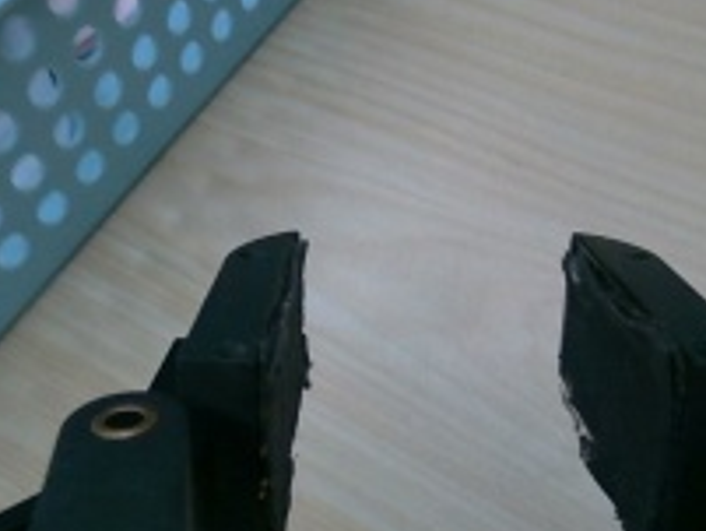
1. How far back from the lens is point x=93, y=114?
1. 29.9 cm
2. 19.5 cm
2. 19.5 cm
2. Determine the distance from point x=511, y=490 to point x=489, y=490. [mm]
5 mm
